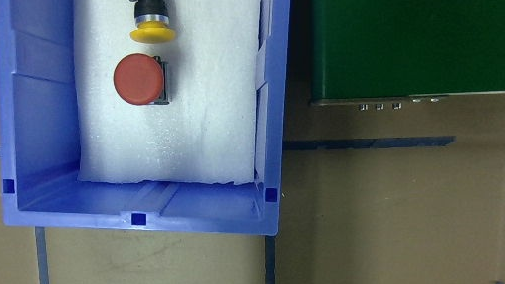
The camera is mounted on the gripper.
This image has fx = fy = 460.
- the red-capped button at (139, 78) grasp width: 3.7 cm
